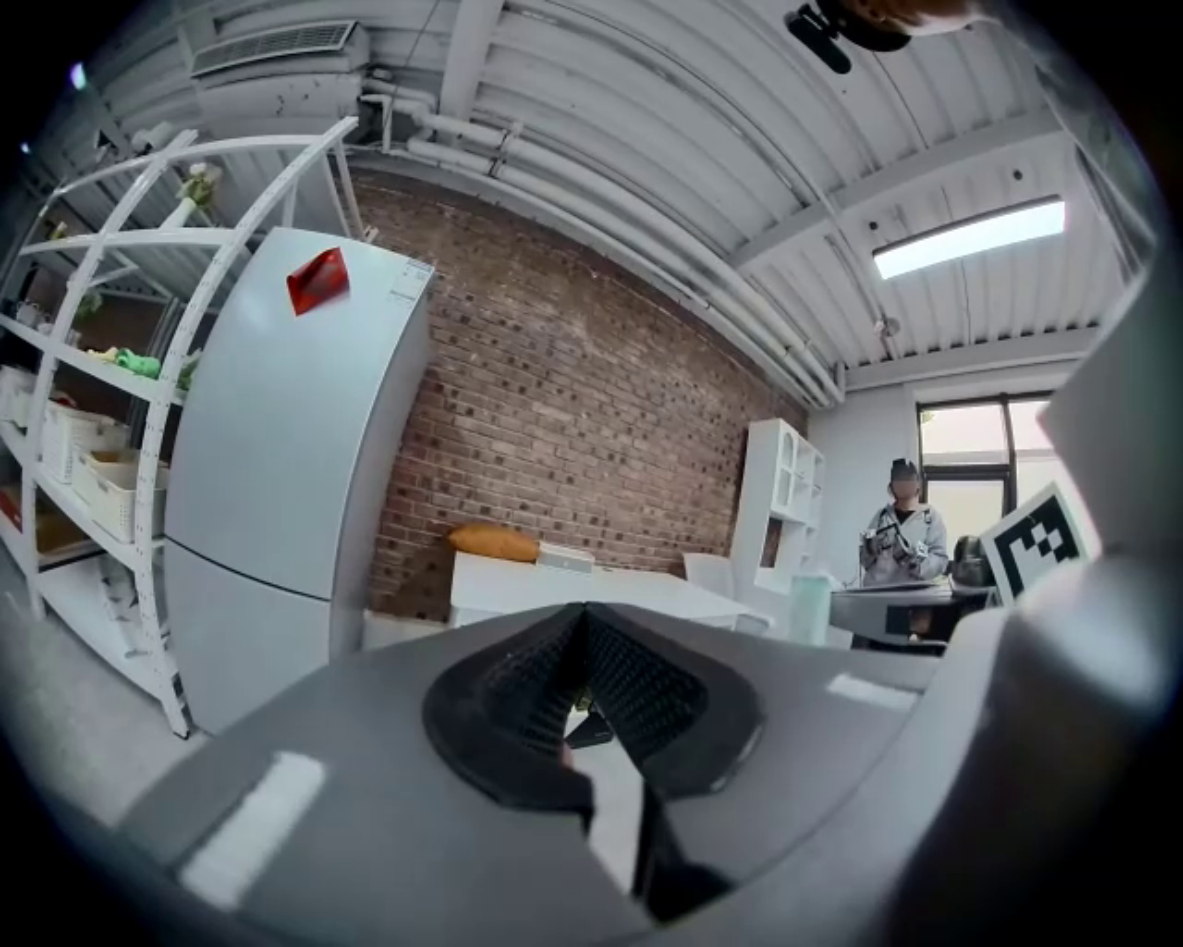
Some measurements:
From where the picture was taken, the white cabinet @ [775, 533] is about 88.4 inches away.
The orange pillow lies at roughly 42.4 inches from the camera.
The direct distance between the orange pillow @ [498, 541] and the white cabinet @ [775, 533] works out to 94.0 inches.
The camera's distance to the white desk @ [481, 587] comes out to 29.6 inches.
